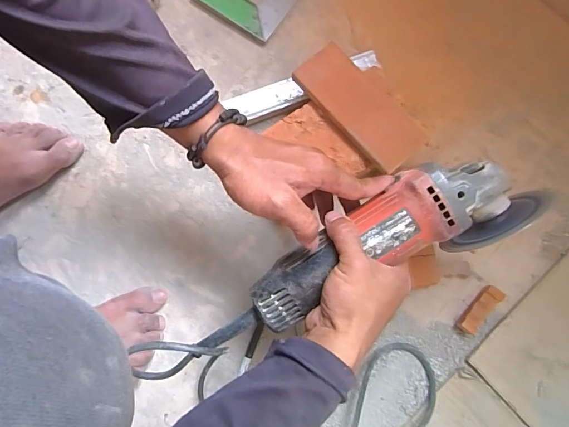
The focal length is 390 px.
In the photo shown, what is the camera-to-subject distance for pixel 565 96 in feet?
1.676

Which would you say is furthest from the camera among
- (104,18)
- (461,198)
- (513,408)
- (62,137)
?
(62,137)

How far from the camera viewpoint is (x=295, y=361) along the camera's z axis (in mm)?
296

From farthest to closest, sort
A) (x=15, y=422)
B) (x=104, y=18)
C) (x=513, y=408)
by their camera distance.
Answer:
1. (x=513, y=408)
2. (x=104, y=18)
3. (x=15, y=422)

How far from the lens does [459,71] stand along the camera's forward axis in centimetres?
51.7

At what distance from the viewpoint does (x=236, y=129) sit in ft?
0.976

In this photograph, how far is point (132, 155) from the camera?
1.669 ft

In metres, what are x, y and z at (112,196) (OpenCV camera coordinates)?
(-0.218, -0.021, 0.496)

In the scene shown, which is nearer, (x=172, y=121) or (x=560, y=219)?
(x=172, y=121)

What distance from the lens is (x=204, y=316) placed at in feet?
1.538

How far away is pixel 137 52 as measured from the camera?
0.251 metres

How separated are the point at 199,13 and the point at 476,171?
423mm

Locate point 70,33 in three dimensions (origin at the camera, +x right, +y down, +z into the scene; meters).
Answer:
(-0.129, -0.109, 0.236)

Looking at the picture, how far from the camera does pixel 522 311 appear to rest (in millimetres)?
465

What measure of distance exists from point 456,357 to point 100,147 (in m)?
0.510

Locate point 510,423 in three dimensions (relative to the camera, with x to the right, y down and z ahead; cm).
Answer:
(25.2, 23.5, 43.8)

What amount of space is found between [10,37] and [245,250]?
30.7 centimetres

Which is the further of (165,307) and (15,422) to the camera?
(165,307)

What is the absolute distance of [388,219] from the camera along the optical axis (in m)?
0.328

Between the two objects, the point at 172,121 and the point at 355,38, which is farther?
the point at 355,38

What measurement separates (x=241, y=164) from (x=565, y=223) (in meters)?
0.429

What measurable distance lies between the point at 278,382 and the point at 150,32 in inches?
10.07

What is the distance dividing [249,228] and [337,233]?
191 mm
